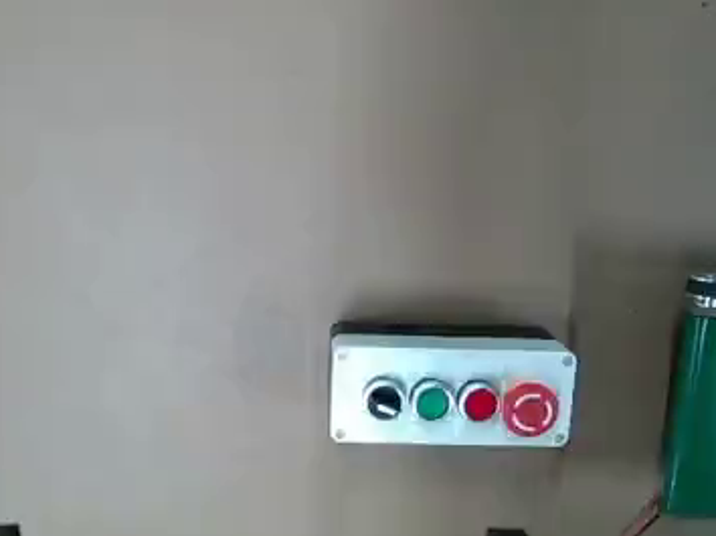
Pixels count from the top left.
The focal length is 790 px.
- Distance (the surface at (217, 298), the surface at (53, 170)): 156 mm
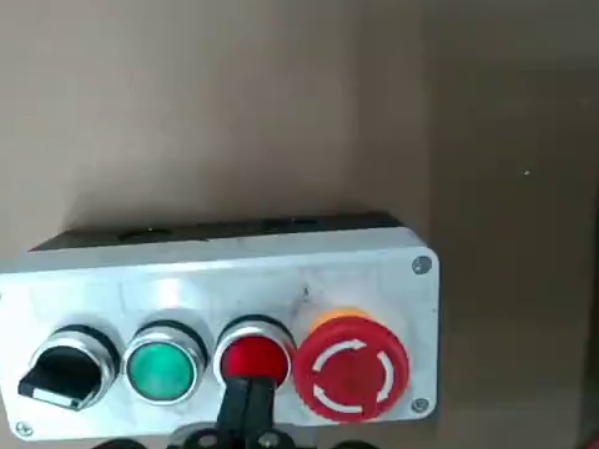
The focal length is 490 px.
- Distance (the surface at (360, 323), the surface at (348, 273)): 21 mm
